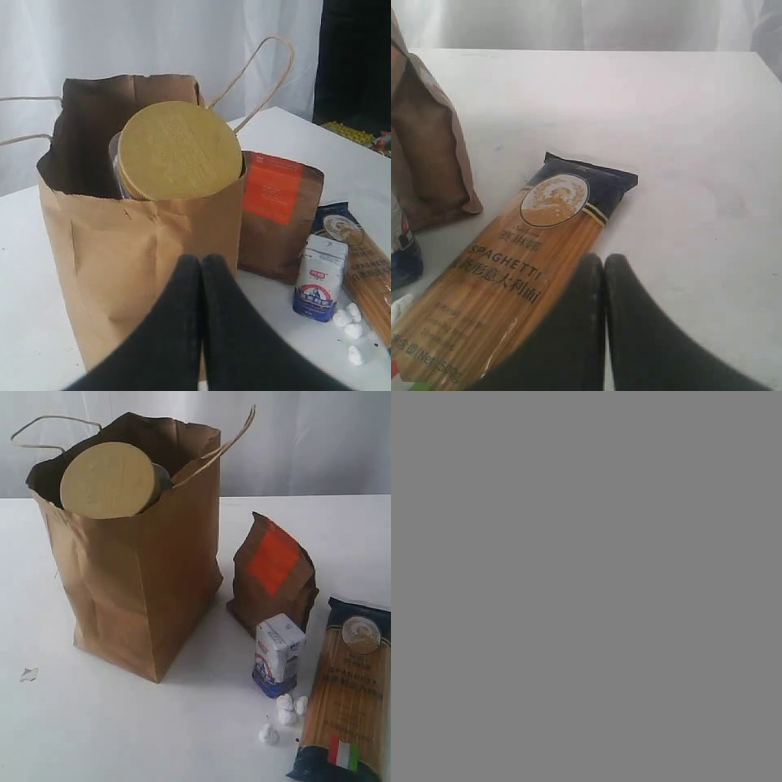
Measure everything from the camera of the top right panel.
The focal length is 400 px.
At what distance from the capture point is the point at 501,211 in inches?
13.77

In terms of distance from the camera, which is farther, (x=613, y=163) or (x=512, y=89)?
(x=512, y=89)

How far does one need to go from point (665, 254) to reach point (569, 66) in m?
0.414

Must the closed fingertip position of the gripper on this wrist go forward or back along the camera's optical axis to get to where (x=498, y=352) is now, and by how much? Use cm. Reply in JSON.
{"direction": "forward", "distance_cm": 13.0}

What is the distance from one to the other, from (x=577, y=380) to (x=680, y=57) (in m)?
0.683

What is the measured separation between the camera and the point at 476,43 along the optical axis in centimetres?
76.6

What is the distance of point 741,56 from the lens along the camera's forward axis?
0.670 meters

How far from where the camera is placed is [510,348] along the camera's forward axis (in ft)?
0.837

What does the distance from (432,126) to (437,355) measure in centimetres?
16.0

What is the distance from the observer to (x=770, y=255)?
0.336 meters

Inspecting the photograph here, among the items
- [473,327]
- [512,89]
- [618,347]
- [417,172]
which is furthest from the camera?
[512,89]

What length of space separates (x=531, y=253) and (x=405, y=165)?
118 millimetres

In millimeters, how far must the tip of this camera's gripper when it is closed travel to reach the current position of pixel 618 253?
220

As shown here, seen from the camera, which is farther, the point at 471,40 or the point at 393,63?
the point at 471,40

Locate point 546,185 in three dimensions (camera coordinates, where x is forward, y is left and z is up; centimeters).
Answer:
(36.4, 3.6, 0.9)

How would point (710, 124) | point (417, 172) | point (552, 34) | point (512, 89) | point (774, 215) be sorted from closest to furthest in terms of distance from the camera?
point (417, 172) < point (774, 215) < point (710, 124) < point (512, 89) < point (552, 34)

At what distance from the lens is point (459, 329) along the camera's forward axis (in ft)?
0.846

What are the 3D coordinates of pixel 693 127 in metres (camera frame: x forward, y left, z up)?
(0.494, -0.133, 0.085)

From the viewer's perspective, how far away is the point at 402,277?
1.020ft

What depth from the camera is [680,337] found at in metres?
0.075

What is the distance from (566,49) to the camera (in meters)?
0.770

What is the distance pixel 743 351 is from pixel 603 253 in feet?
0.410

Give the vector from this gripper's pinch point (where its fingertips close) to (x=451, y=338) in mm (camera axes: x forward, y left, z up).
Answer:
(132, 87, -59)

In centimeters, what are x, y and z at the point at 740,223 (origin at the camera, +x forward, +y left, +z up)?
(36.5, -14.0, -2.5)

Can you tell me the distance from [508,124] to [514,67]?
18.3 cm

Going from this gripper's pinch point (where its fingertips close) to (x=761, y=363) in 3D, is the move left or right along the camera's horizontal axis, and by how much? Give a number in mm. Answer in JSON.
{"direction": "right", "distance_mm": 109}

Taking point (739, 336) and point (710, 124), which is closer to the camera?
point (739, 336)
